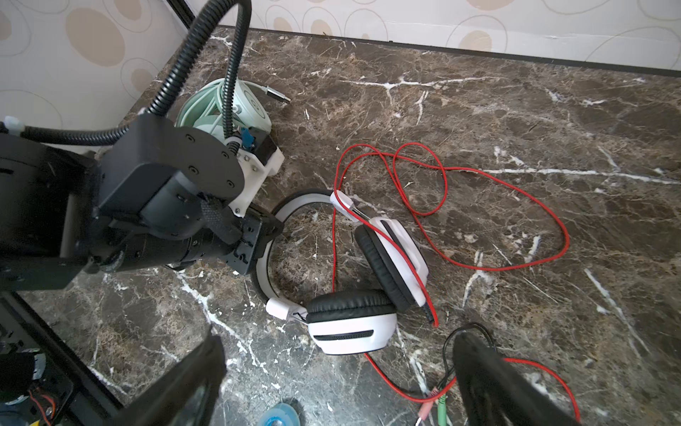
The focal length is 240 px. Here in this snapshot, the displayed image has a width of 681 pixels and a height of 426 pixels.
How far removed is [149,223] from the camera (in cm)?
16.0

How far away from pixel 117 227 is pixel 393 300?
8.33 inches

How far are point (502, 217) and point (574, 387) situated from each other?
0.18m

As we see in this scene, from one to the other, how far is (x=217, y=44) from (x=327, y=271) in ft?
2.04

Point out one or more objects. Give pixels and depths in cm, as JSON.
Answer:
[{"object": "white headset", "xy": [350, 332], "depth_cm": 21.0}]

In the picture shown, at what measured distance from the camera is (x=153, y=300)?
38.8 cm

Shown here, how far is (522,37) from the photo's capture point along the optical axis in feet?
1.34

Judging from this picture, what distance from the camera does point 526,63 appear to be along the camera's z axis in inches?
15.53

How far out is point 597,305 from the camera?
264 millimetres

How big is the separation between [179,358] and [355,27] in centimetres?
65.7

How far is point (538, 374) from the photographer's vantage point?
254 mm

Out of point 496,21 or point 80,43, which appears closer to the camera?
point 496,21

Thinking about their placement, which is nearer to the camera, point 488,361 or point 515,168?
point 488,361

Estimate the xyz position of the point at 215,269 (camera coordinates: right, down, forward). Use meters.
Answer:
(-0.200, 0.090, 0.383)

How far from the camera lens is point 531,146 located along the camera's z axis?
34.4 cm

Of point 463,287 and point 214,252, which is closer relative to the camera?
point 214,252

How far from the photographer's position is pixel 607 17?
0.35 metres

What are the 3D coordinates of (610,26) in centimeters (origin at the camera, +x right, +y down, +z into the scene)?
(39.9, -25.3, 35.2)
